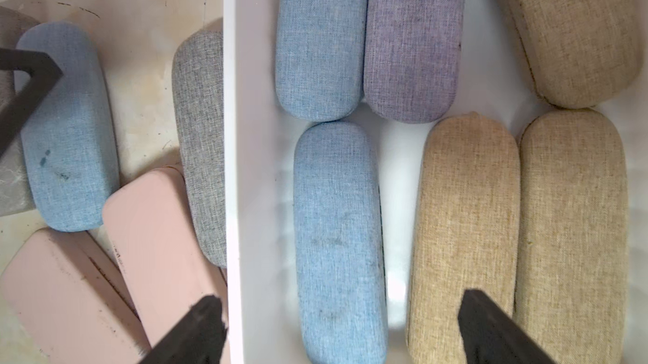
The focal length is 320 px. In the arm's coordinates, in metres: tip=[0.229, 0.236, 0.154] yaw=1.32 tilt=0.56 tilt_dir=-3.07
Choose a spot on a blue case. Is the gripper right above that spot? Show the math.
Blue case: pixel (334, 164)
Spot straight below the gripper: (372, 239)
Error right in the picture ≈ -0.025 m
Error up in the picture ≈ 0.044 m
Picture right, in the arm's axes = (cos(yaw), sin(yaw)) = (cos(1.32), sin(1.32)) = (0.248, 0.969)
Picture up, in the arm's axes = (-sin(yaw), cos(yaw)) = (-0.969, 0.248)
Move = error right × picture right + error up × picture up = -0.025 × (0.248, 0.969) + 0.044 × (-0.969, 0.248) = (-0.049, -0.013) m
New position = tip + move = (0.229, 0.236) + (-0.049, -0.013) = (0.180, 0.223) m
Distance to move = √((-0.049)² + (-0.013)²) = 0.051 m
Lined up (within 0.02 m)? 0.051 ≥ 0.02, so no
